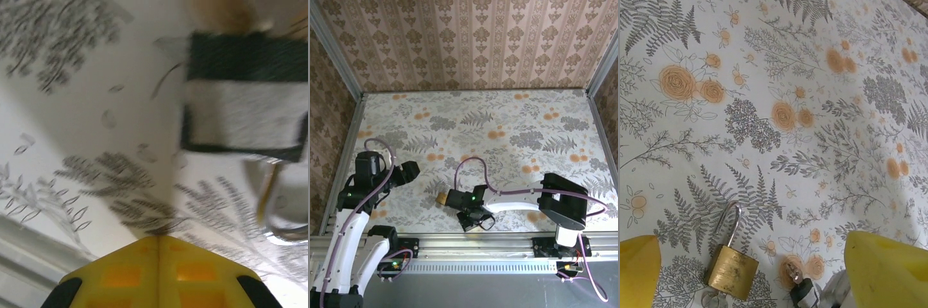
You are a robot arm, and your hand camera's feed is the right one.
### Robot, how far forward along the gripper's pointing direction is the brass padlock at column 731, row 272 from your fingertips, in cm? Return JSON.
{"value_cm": 11.3}

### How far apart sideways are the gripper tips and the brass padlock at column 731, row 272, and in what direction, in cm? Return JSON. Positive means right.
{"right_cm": -1.8}

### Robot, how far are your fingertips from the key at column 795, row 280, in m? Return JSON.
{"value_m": 0.260}

